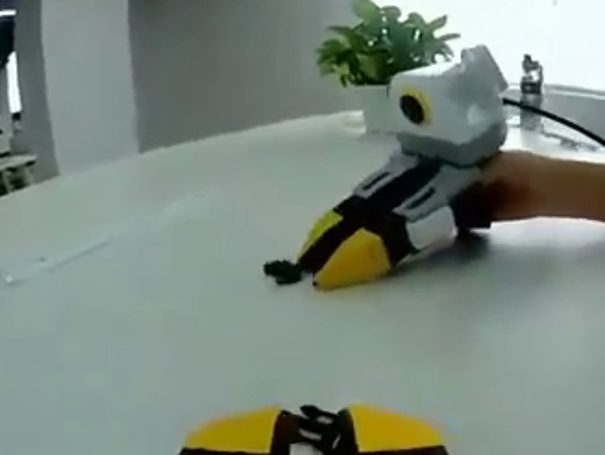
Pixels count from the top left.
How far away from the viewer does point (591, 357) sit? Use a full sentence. Point (591, 357) has a depth from the camera of 154 millimetres.
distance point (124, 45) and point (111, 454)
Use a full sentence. A straight line from point (124, 45) to point (111, 454) would be 2940 millimetres long.
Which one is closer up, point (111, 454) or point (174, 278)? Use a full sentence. When point (111, 454) and point (174, 278) are compared by distance to the camera, the closer is point (111, 454).
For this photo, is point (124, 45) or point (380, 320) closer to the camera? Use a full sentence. Of point (124, 45) and point (380, 320), the lower depth value goes to point (380, 320).
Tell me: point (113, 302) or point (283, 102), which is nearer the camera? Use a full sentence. Weighing point (113, 302) against point (283, 102) for camera distance, the nearer is point (113, 302).
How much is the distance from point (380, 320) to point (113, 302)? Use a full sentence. A straight line from point (380, 320) to point (113, 302) would be 180 millimetres long.
